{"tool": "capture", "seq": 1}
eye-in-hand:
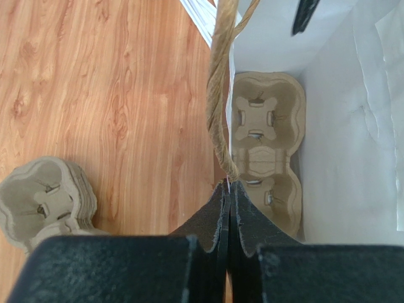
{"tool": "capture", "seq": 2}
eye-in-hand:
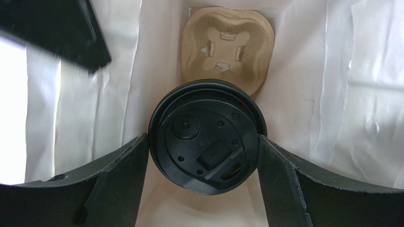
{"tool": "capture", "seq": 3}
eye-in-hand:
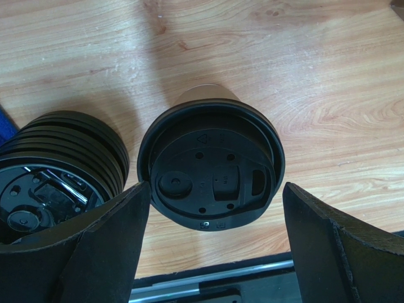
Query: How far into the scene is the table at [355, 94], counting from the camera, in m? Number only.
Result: 0.241
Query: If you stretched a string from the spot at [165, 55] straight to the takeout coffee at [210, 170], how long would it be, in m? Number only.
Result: 0.122
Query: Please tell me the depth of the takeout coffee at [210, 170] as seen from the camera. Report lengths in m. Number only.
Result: 0.142
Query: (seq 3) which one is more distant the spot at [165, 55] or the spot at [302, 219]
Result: spot at [165, 55]
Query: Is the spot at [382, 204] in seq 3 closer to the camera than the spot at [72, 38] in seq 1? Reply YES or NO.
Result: YES.
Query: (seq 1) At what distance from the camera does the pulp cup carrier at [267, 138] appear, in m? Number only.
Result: 0.346
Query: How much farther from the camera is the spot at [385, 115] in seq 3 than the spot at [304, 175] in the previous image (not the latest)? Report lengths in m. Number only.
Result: 0.172
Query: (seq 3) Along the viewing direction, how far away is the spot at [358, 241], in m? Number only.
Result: 0.070
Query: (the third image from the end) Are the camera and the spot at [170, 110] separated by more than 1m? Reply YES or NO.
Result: NO.
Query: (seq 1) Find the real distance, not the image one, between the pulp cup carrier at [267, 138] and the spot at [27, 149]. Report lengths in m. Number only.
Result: 0.397
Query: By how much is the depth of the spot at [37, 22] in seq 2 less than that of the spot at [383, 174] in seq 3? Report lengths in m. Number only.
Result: 0.216
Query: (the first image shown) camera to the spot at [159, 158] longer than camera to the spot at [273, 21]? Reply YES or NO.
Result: YES.
